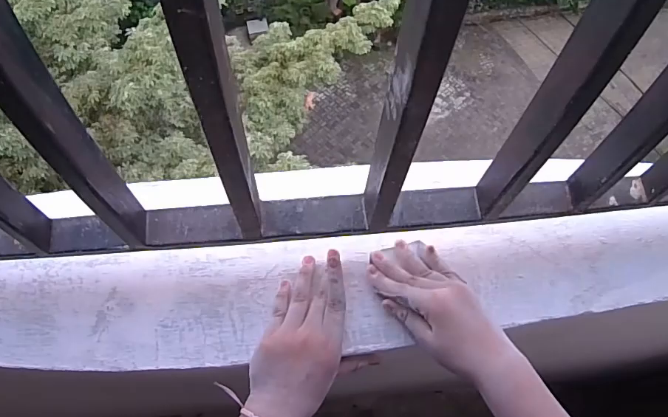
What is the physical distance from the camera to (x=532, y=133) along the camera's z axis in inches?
12.42

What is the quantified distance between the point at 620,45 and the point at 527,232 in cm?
33.2

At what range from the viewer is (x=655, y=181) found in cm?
43.2

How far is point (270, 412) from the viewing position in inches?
15.37

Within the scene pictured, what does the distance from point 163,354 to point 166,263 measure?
0.101 meters

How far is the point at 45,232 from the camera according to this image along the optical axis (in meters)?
0.390

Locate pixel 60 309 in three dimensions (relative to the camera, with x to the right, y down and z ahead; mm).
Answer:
(-305, 120, 435)

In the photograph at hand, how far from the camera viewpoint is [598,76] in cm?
23.0

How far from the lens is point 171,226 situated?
41.2 centimetres

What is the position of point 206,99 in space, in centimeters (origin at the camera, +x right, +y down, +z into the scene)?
(-6.5, -5.4, 21.8)

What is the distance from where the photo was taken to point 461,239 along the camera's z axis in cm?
49.5

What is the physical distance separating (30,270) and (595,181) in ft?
2.073

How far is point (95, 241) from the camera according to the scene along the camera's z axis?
1.312ft

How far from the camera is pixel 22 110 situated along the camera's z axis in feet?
0.662

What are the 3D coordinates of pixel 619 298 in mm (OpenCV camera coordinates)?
(344, 119, 468)
